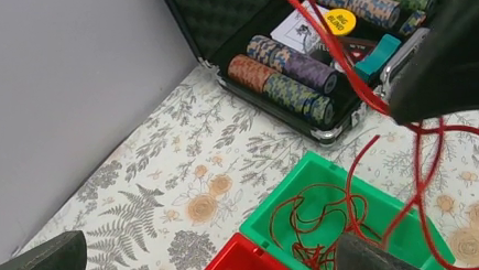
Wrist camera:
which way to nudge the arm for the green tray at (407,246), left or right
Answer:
Right.
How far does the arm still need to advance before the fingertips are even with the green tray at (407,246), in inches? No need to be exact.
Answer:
Around 7 in.
